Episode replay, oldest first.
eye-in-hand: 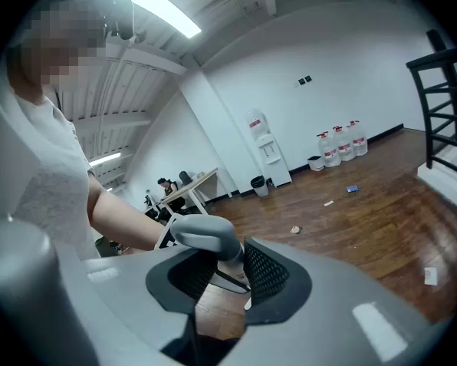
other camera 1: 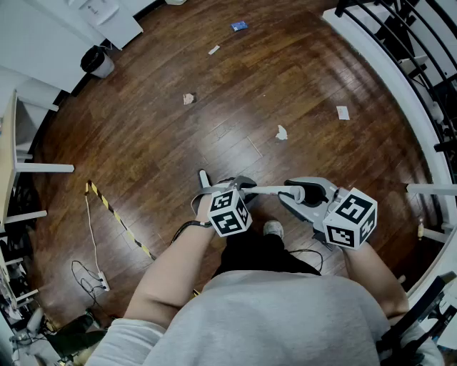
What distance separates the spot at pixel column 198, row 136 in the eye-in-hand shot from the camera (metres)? From the look of it, the spot at pixel column 198, row 136 in the eye-in-hand shot is 2.21 m from the camera.
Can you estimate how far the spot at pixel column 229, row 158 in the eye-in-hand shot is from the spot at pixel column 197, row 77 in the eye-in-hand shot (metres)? The spot at pixel column 197, row 77 in the eye-in-hand shot and the spot at pixel column 229, row 158 in the eye-in-hand shot sit about 1.59 m from each other.
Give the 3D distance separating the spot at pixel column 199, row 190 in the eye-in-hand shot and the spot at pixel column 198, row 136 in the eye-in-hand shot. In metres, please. A straight line from the spot at pixel column 199, row 190 in the eye-in-hand shot to the spot at pixel column 198, row 136 in the eye-in-hand shot would be 1.26 m long.
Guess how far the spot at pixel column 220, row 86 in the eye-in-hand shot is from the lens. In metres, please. From where the picture was taken, the spot at pixel column 220, row 86 in the eye-in-hand shot is about 1.66 m away.
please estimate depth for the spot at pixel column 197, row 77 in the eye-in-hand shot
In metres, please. Along the camera's viewing axis, the spot at pixel column 197, row 77 in the eye-in-hand shot is 1.57 m out.
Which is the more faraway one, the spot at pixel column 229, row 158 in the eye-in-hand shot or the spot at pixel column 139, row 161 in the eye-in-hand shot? Comparing the spot at pixel column 139, row 161 in the eye-in-hand shot and the spot at pixel column 229, row 158 in the eye-in-hand shot, the more distant object is the spot at pixel column 139, row 161 in the eye-in-hand shot.
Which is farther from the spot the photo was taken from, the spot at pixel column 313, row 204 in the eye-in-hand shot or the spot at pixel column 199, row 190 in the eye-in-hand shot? Of the spot at pixel column 313, row 204 in the eye-in-hand shot and the spot at pixel column 199, row 190 in the eye-in-hand shot, the one sitting further away is the spot at pixel column 199, row 190 in the eye-in-hand shot.
